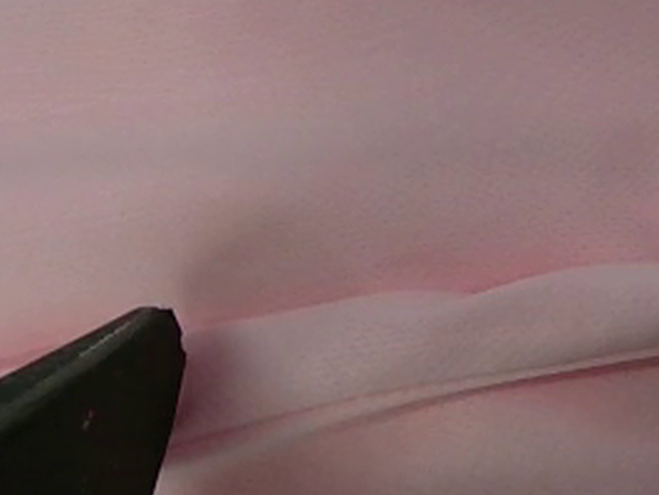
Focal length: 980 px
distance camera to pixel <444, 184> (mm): 142
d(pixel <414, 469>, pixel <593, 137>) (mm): 53
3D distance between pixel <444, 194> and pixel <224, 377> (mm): 41
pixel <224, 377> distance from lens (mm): 143
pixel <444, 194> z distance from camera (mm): 142
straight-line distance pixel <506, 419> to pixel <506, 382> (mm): 5
